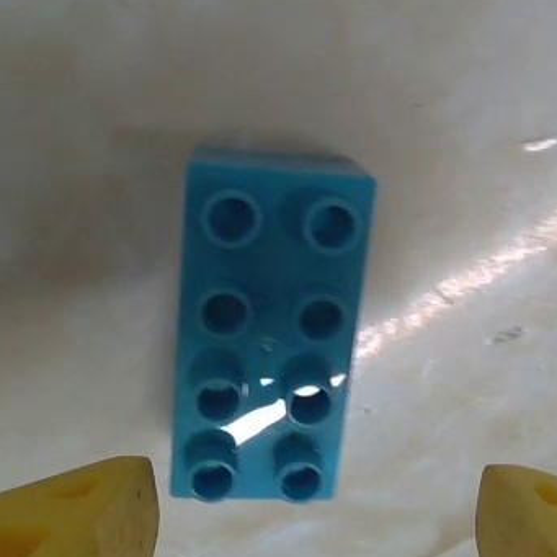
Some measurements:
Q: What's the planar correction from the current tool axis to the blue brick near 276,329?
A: left 0.3 inches; up 0.5 inches
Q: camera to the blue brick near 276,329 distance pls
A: approx. 4.4 inches
